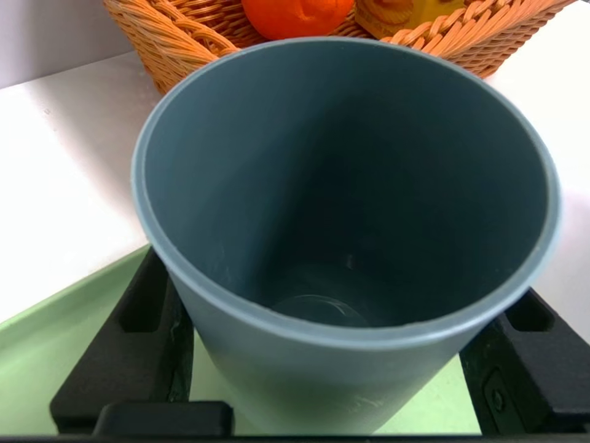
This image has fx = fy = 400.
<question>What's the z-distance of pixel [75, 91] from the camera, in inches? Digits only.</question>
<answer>9.6</answer>
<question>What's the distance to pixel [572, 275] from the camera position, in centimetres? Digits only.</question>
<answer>19.7</answer>
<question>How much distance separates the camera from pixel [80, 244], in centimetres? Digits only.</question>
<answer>17.7</answer>
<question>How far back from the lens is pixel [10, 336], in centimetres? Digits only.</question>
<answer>14.2</answer>
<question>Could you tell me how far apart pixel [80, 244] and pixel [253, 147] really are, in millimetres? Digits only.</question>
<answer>119</answer>
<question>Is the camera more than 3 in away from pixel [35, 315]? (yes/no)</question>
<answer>Yes.</answer>
